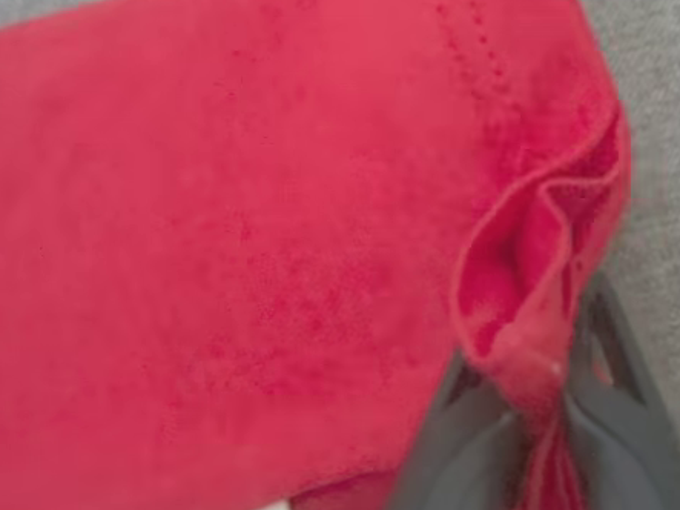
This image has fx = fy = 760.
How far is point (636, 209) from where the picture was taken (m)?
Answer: 0.105 metres
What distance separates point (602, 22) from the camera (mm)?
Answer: 114 millimetres
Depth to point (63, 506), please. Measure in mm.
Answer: 117 millimetres
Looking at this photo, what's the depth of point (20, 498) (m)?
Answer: 0.120 metres
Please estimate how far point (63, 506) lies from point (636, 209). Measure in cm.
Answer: 9.0 centimetres
